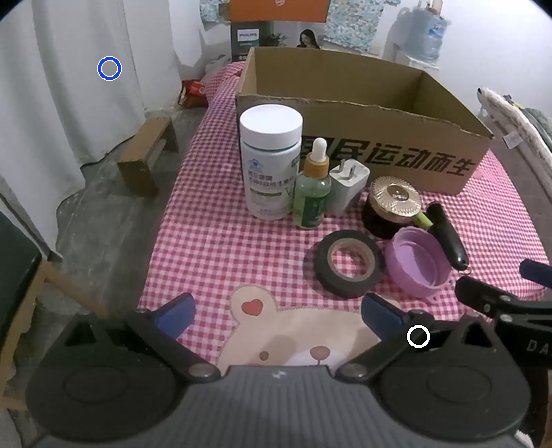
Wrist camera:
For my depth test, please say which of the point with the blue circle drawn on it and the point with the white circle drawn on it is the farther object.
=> The point with the blue circle drawn on it
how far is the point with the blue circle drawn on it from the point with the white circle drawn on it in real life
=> Approx. 141.8 cm
